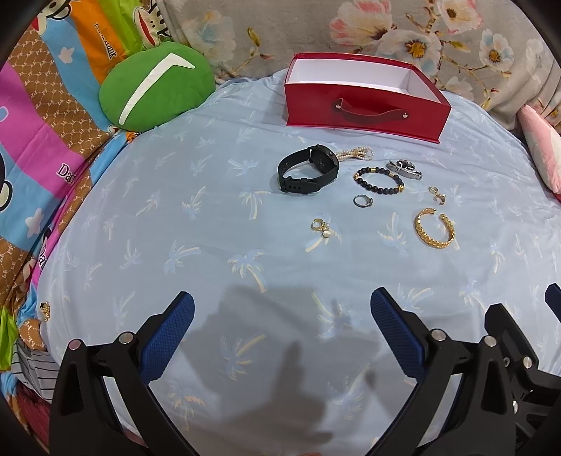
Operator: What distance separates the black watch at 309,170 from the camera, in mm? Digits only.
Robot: 301
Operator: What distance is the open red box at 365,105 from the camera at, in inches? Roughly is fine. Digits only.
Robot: 13
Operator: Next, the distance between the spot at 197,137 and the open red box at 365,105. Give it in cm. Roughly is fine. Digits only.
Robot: 33
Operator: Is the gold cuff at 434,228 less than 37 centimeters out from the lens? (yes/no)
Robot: Yes.
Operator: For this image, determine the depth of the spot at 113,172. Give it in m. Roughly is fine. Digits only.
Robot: 0.38
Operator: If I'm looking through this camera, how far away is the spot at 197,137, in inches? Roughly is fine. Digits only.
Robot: 16
